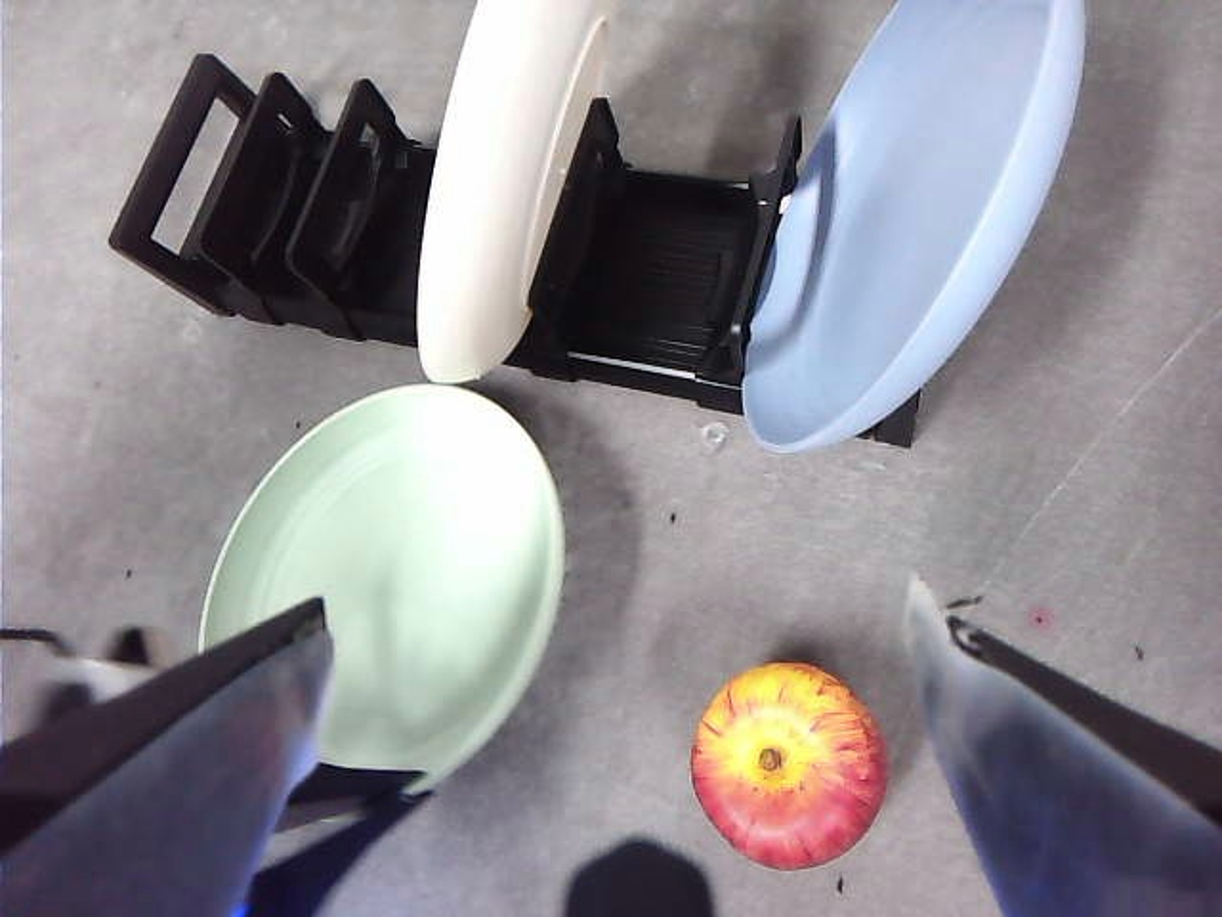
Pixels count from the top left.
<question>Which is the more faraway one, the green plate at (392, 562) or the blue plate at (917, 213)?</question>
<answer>the green plate</answer>
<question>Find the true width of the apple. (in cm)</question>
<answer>~6.6 centimetres</answer>
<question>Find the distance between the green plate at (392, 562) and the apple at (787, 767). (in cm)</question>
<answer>~22.1 centimetres</answer>
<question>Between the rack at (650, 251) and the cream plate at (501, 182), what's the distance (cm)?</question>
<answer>~17.0 centimetres</answer>
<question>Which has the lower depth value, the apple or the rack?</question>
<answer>the apple</answer>
